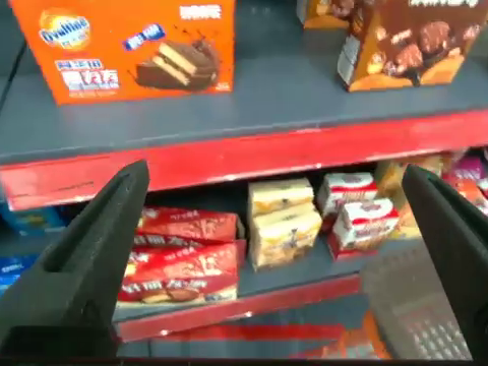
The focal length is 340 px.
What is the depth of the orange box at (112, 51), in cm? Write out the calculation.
True span ≈ 17.5 cm
Edge pixels: (33, 51), (233, 51)
Span in pixels = 233 − 33 = 200 px
Depth = focal length × true span ÷ span in pixels = 340 × 17.5 ÷ 200 = 29.8 cm
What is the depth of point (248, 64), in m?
0.393
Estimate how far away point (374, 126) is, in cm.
35.6
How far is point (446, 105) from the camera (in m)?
0.379
